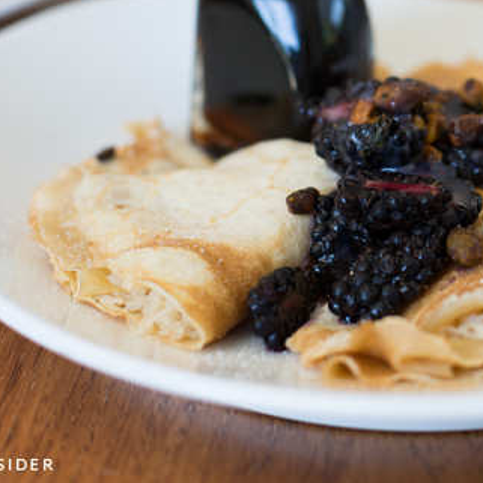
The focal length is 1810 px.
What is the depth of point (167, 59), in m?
0.586
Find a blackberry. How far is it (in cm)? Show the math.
Pixel: (390, 274)
Endpoints: (334, 313), (447, 233)
Size in pixels = sqrt((447 - 334)^2 + (313 - 233)^2) = 138 px
True size: about 3.2 cm
Distance = focal length * true size / size in pixels = 1810 * 3.2 / 138 = 42.0 cm
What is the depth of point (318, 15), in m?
0.509
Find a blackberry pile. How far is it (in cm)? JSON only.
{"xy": [411, 188], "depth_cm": 43.2}
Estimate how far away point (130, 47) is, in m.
0.586
